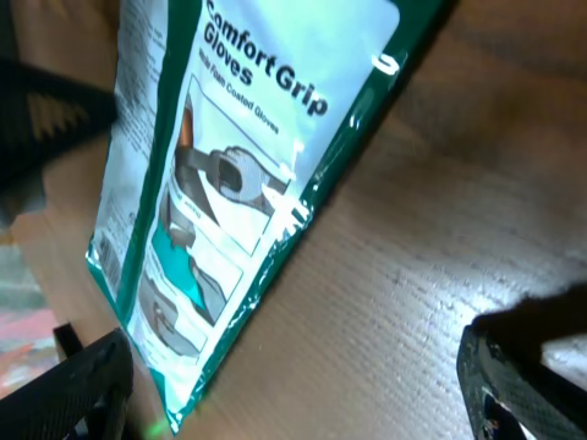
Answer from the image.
From the camera, how far is the spot at pixel column 251, row 293 (m)? Answer in a sentence. Answer: In camera coordinates, the spot at pixel column 251, row 293 has a depth of 0.152 m.
Which sits further from the lens, the spot at pixel column 369, row 65 or the spot at pixel column 65, row 208? Answer in a sentence. Answer: From the camera's viewpoint, the farther of the spot at pixel column 65, row 208 and the spot at pixel column 369, row 65 is the spot at pixel column 65, row 208.
Estimate the distance between the camera and the spot at pixel column 47, row 201. (in m) Answer in a sentence. Answer: In this image, the depth of the spot at pixel column 47, row 201 is roughly 0.431 m.
Say the depth of the spot at pixel column 299, row 102. (in m) Answer in a sentence. Answer: The distance between the lens and the spot at pixel column 299, row 102 is 0.106 m.
Assess if the spot at pixel column 416, row 262 is at a larger distance from the camera than the spot at pixel column 9, row 289. Reply YES or NO. Answer: NO.
Distance from the spot at pixel column 9, row 289 to the spot at pixel column 251, row 293 (m)? Answer in a sentence. Answer: The distance separating the spot at pixel column 251, row 293 and the spot at pixel column 9, row 289 is roughly 0.911 m.
